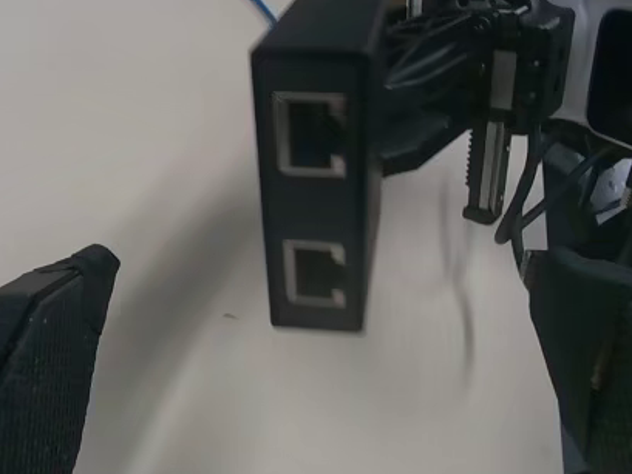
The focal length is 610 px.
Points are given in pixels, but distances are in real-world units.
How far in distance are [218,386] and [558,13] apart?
156 millimetres

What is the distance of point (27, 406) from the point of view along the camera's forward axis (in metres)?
0.066

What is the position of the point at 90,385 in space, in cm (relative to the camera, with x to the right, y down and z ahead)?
(-3.3, 2.2, 8.8)

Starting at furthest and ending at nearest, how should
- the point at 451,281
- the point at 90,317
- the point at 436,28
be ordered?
the point at 451,281 → the point at 436,28 → the point at 90,317

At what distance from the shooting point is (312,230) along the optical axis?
11.2 cm

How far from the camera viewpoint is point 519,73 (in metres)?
0.177

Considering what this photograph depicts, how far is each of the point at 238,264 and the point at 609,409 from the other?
18.5cm

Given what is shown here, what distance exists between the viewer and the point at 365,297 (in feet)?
0.398

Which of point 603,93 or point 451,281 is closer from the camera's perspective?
point 603,93

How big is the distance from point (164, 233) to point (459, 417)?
140mm

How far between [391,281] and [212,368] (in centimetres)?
11.7

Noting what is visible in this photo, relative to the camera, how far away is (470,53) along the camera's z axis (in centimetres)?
17.2

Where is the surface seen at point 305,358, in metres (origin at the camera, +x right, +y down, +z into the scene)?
(-0.005, 0.047, 0.235)

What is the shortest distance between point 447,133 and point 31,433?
5.69 inches

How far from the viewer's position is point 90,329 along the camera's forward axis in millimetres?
89

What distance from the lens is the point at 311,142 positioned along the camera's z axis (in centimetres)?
10.3

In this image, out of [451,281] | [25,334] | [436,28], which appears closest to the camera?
[25,334]

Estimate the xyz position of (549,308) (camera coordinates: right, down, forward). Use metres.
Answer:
(0.036, 0.011, 0.098)

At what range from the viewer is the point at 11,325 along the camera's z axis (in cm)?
6.8

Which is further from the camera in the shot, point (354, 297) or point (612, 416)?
point (354, 297)

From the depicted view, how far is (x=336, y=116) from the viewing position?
3.97 inches

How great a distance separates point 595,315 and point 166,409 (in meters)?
0.144

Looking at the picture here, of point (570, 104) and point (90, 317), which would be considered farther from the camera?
point (570, 104)
